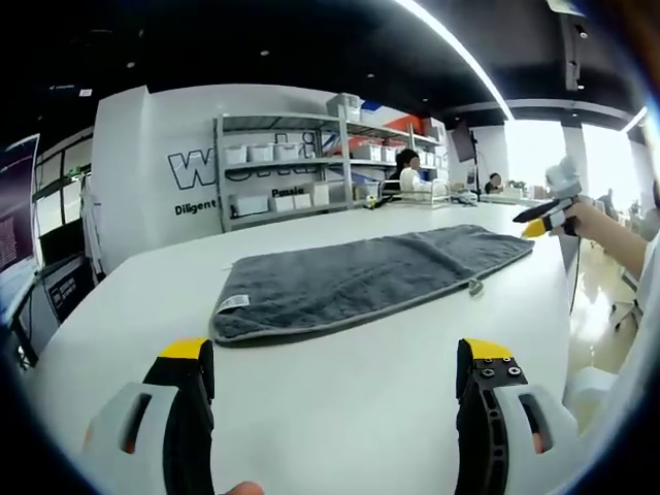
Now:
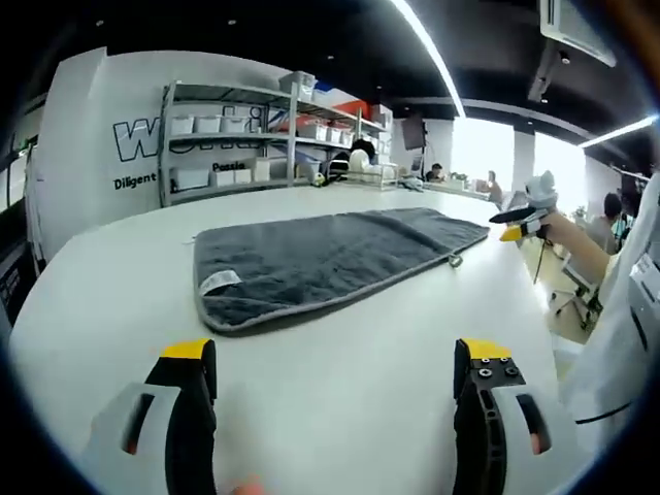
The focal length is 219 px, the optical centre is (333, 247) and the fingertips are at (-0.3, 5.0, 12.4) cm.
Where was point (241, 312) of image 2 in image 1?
[235, 329]
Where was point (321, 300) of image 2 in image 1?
[306, 326]
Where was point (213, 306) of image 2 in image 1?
[218, 323]
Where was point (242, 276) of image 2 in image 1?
[254, 300]
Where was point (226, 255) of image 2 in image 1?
[249, 281]
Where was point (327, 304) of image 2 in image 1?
[311, 330]
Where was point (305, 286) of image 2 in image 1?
[298, 312]
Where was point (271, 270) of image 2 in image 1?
[280, 296]
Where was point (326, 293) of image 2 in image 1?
[314, 320]
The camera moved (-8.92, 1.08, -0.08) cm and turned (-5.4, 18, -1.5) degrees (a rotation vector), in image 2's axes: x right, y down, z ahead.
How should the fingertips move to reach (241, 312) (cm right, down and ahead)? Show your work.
In image 1: (235, 329)
Lens distortion: too large to triangulate
Depth by eye ~ 17.9 cm
Right of the camera ~ -8.2 cm
Down from the camera ~ 5.9 cm
From the fingertips = (right, down, depth) - fingertips = (-8.2, 5.9, 17.9) - (-0.3, 5.0, 12.4) = (-7.9, 0.9, 5.5) cm
Between the fingers? no
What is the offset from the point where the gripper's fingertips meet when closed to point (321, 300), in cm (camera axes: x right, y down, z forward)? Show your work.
In image 1: (306, 326)
Lens distortion: small
Without the rotation = (306, 326) rotated by (5.4, -18, 1.5) degrees = (231, 308)
Shift in x = 231 - 321 = -90 px
Pixels from centre = 231 - 333 = -102 px
Depth = (focal length * move right - pixels from centre * move ahead) / shift = (219 * (-8.92) - (-102) * (-0.08)) / (-90) = (-1953.48 - 8.16) / (-90) = -1961.64 / (-90) = 21.8 cm
Right of the camera = (x - centre x) * depth / focal length = (321 - 333) * 21.8 / 219 = -1.2 cm
Down from the camera = (y - centre y) * depth / focal length = (300 - 247) * 21.8 / 219 = 5.3 cm
From the fingertips = (right, down, depth) - fingertips = (-1.2, 5.3, 21.8) - (-0.3, 5.0, 12.4) = (-0.9, 0.3, 9.4) cm
Between the fingers? no
